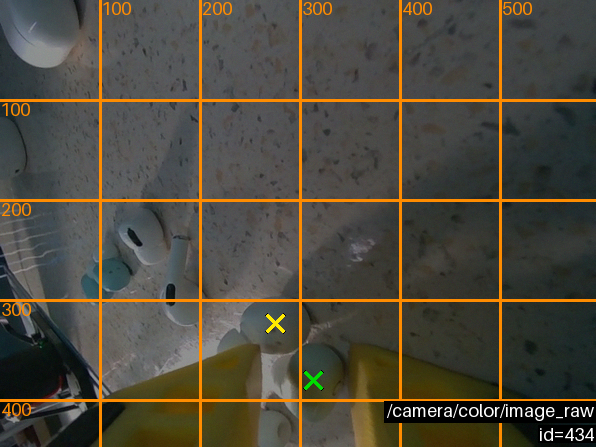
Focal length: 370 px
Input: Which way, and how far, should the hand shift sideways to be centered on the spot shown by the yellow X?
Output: 0.8 cm to the left.
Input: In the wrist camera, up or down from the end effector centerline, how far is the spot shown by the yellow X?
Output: 0.7 cm up.
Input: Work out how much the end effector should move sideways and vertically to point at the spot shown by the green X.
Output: 0.2 cm to the right / 0.2 cm down.
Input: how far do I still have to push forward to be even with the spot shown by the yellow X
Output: 0.6 cm.
